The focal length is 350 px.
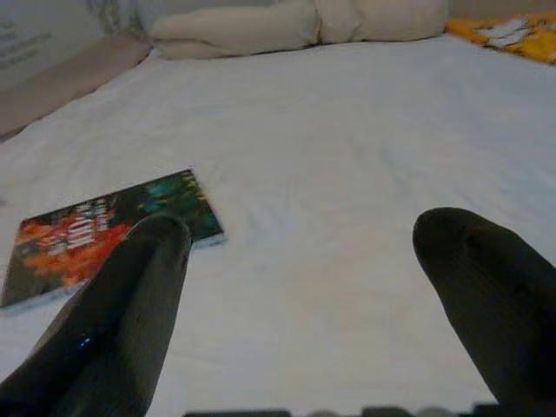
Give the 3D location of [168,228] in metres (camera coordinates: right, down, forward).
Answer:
(-0.027, 0.005, 0.087)

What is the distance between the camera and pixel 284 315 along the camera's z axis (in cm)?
27.9

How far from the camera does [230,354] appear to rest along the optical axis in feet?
0.84

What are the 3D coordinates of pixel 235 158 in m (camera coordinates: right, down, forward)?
(-0.059, -0.067, 0.498)

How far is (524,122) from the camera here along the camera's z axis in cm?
51.3

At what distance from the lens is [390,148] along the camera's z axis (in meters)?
0.48

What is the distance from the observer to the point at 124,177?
483 millimetres

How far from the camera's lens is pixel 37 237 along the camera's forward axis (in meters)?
0.37

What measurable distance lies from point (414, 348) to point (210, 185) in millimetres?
296

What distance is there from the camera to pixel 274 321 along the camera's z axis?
27.6 cm

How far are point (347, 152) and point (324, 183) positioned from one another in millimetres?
86

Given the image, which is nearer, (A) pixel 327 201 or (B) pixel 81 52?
(A) pixel 327 201

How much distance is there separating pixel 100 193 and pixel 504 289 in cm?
47.1

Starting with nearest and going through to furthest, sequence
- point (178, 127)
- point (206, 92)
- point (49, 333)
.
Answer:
1. point (49, 333)
2. point (178, 127)
3. point (206, 92)

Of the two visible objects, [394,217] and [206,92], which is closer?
[394,217]

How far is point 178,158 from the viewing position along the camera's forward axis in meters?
0.52

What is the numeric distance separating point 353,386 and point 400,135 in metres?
0.38

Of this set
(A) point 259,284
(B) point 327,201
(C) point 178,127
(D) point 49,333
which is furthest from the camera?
(C) point 178,127

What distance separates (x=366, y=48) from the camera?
3.003 ft

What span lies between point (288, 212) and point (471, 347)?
1.008ft

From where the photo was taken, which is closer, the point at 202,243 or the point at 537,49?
the point at 202,243

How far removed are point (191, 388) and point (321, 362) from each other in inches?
3.54

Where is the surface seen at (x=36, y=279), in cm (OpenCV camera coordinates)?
(-22.1, 6.7, 32.5)
